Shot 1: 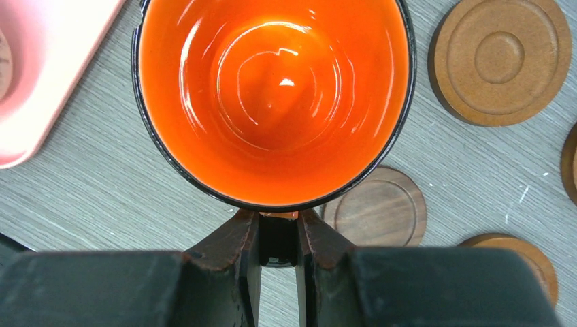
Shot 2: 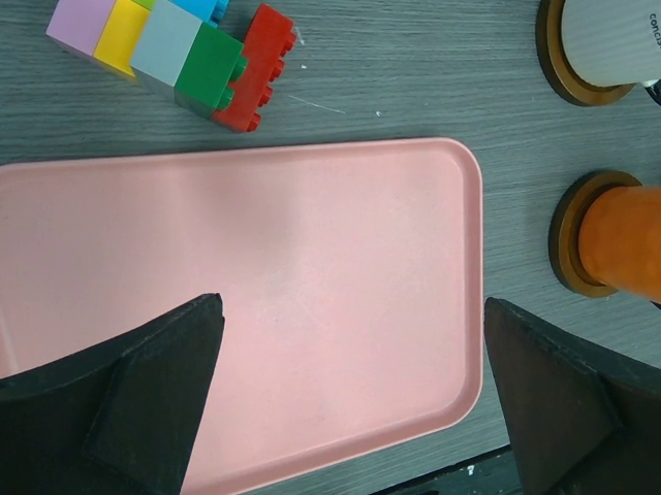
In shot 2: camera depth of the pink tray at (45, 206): 24 centimeters.
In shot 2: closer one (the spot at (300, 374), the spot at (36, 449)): The spot at (36, 449).
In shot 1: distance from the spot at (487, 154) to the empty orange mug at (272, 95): 21 centimeters.
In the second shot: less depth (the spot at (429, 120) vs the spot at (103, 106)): The spot at (103, 106).
